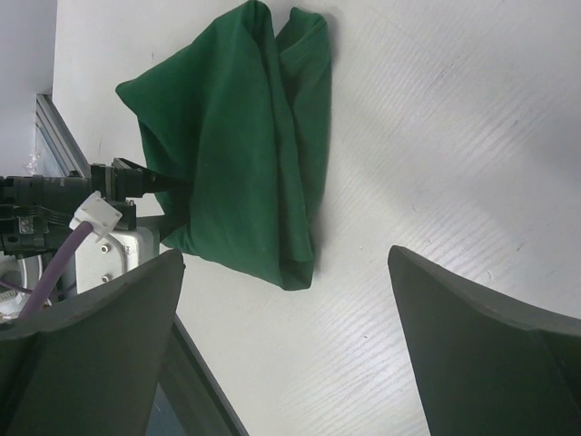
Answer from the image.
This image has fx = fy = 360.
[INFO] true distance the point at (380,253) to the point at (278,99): 13.6 centimetres
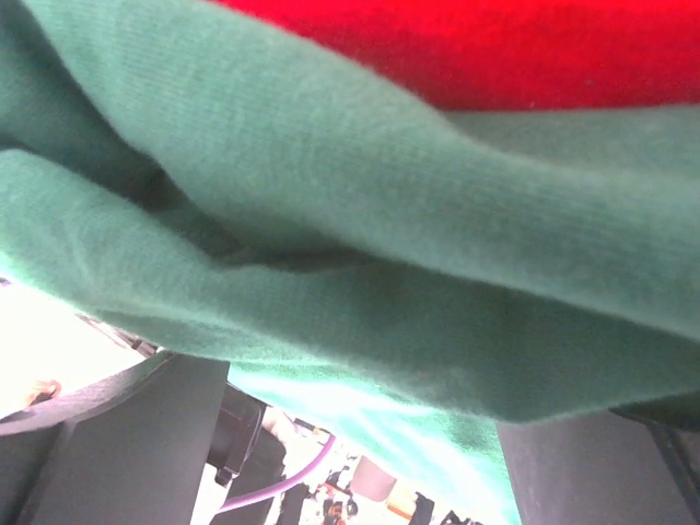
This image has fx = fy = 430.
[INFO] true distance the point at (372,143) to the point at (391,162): 0.4 centimetres
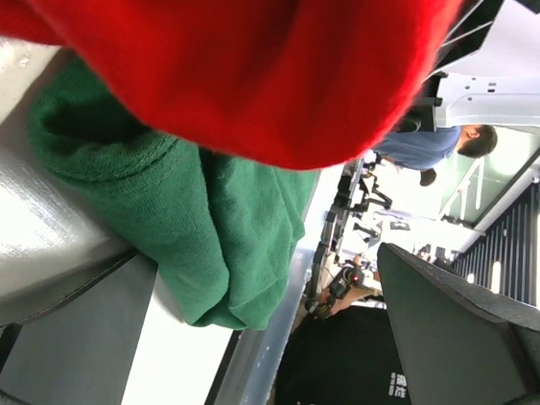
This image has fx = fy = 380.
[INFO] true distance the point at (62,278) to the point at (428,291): 10.3 centimetres
